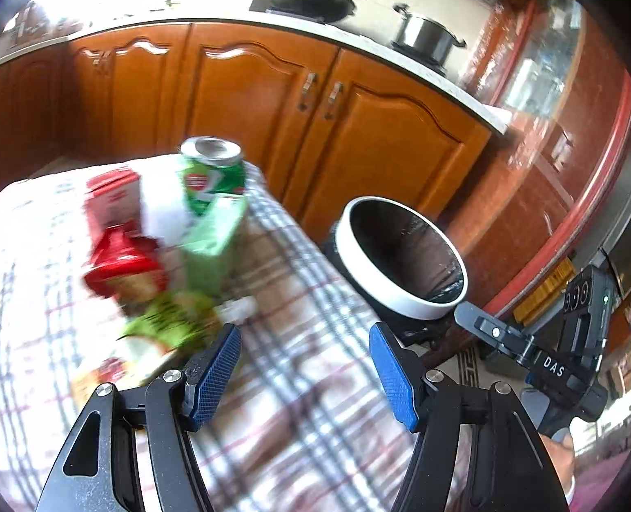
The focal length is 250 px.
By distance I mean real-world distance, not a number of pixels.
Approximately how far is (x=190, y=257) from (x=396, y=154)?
610mm

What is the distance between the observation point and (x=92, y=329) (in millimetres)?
127

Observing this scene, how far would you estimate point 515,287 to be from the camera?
0.352 m

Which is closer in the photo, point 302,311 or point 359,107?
point 302,311

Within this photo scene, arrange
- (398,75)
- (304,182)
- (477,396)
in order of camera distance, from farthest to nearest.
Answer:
(304,182), (398,75), (477,396)

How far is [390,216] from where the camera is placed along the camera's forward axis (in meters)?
0.398

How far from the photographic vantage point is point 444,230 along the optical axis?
76.2 centimetres

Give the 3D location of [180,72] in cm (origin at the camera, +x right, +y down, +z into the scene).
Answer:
(-40.4, -57.1, 53.7)

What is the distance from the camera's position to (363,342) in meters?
0.206

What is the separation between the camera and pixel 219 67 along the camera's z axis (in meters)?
0.525

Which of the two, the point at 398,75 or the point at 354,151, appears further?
the point at 354,151

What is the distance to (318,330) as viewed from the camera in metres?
0.208

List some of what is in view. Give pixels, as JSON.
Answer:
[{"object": "steel pot", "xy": [427, 35]}]

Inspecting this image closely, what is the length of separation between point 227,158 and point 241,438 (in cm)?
21.7

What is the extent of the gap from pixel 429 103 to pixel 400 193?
275mm

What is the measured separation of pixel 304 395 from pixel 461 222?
2.382 feet

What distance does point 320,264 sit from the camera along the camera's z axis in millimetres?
247

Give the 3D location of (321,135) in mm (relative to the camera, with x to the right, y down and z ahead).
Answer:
(19, -324, 624)
